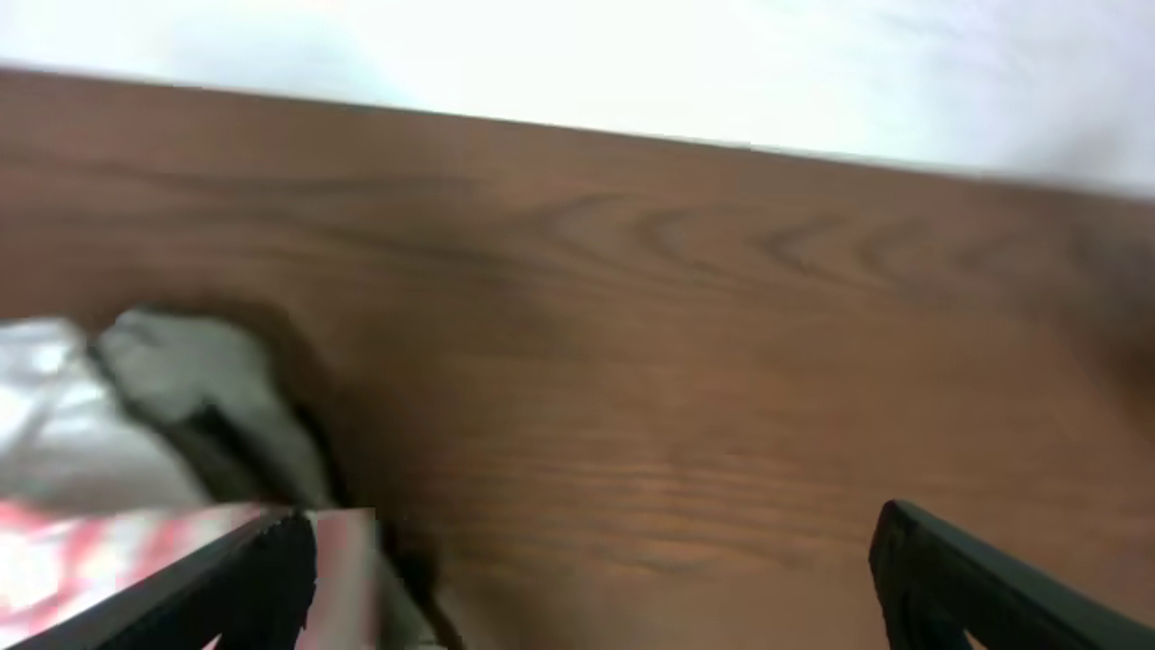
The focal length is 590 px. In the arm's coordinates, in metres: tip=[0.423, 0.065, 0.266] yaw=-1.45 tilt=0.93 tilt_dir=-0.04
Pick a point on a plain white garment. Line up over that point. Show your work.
Plain white garment: at (85, 461)
Where the gripper would land: (476, 591)
Error right in the picture: about -0.167 m
Error up in the picture: about 0.041 m
Picture right, in the arm's axes = (cos(yaw), sin(yaw)) = (cos(-1.45), sin(-1.45)) = (0.121, -0.993)
Picture up, in the arm's axes = (-sin(yaw), cos(yaw)) = (0.993, 0.121)
Move = error right * picture right + error up * picture up = -0.167 * (0.121, -0.993) + 0.041 * (0.993, 0.121) = (0.021, 0.171) m
Target = tip + move = (0.423, 0.065) + (0.021, 0.171) = (0.444, 0.236) m
Distance to move = sqrt(0.021^2 + 0.171^2) = 0.172 m
Lined up to begin with (within 0.02 m)? 0.172 >= 0.02, so no
